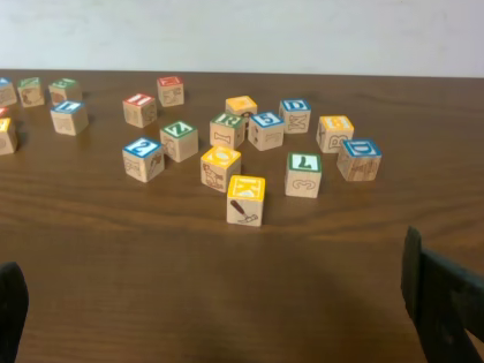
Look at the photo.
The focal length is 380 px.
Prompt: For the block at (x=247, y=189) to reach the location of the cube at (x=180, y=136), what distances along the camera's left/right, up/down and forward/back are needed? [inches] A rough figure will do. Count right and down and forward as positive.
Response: (-2, -2, 3)

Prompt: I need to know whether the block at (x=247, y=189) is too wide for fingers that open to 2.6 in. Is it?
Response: No

